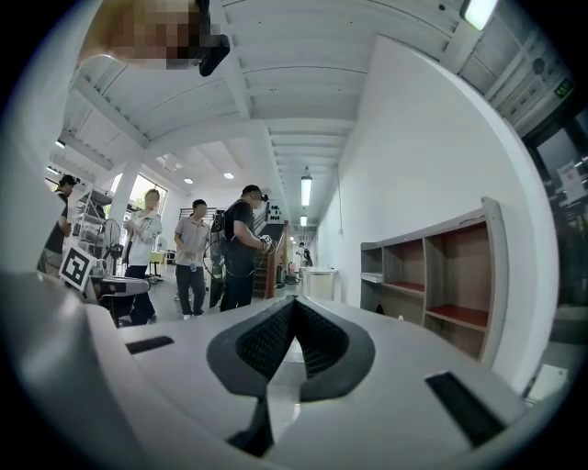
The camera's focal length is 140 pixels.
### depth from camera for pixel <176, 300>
Somewhere near 180.1 centimeters.

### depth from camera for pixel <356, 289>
Somewhere near 138.8 centimeters.

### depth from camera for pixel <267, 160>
Somewhere near 213.7 centimeters.

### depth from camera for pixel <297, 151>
Somewhere near 217.0 centimeters.

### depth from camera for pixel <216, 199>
Somewhere near 656.0 centimeters.

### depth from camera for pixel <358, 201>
Somewhere near 143.1 centimeters.

